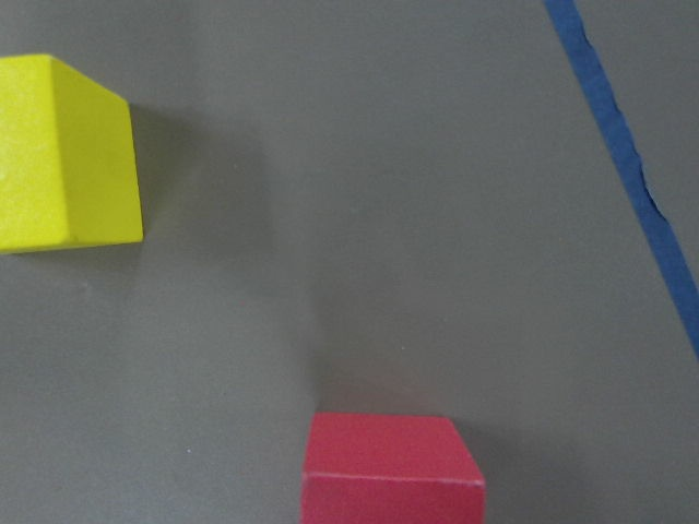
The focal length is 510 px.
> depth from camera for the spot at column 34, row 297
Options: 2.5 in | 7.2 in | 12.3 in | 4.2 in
7.2 in
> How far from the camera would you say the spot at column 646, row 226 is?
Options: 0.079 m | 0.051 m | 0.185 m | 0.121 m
0.185 m
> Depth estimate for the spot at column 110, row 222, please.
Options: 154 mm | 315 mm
154 mm
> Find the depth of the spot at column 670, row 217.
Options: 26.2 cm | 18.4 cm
18.4 cm
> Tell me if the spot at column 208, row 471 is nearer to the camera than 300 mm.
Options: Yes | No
Yes
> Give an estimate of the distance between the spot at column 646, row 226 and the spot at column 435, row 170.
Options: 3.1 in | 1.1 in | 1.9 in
3.1 in
